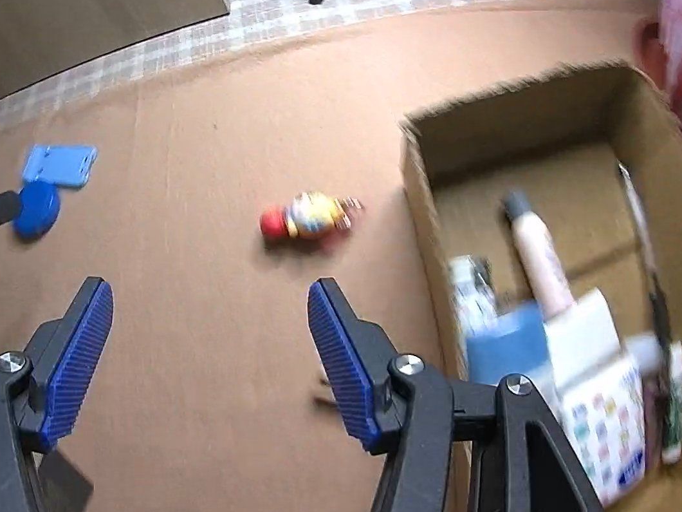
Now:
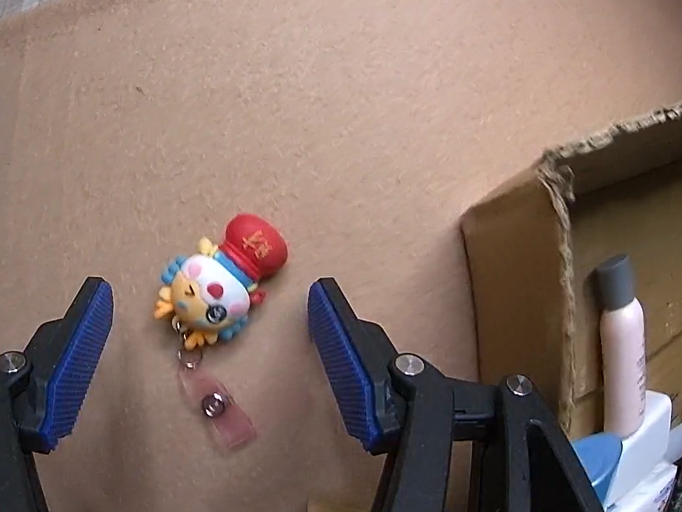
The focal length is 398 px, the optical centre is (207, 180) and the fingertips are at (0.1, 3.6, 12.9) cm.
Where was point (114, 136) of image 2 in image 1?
[199, 155]
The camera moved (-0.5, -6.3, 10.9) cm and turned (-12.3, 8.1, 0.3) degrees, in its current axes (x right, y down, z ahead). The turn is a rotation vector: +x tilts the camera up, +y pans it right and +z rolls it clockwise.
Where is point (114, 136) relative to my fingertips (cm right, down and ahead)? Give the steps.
Match in image 1: (199, 155)
Lens distortion: small
Without the rotation = (199, 155) rotated by (12.3, -8.1, -0.3) degrees = (140, 66)
Shift in y = 66 - 136 = -70 px
Pixels from centre = 66 - 180 = -114 px
Depth = (focal length * move down - pixels from centre * move ahead) / shift = (398 * (-6.3) - (-114) * 10.9) / (-70) = (-2507.4 - (-1242.6)) / (-70) = -1264.8 / (-70) = 18.1 cm
Right of the camera = (x - centre x) * depth / focal length = (114 - 207) * 18.1 / 398 = -4.2 cm
Down from the camera = (y - centre y) * depth / focal length = (136 - 180) * 18.1 / 398 = -2.0 cm
Offset = (right, down, depth) - fingertips = (-4.2, -2.0, 18.1) - (0.1, 3.6, 12.9) = (-4.3, -5.6, 5.2) cm
Is that point where the fingertips would close? no
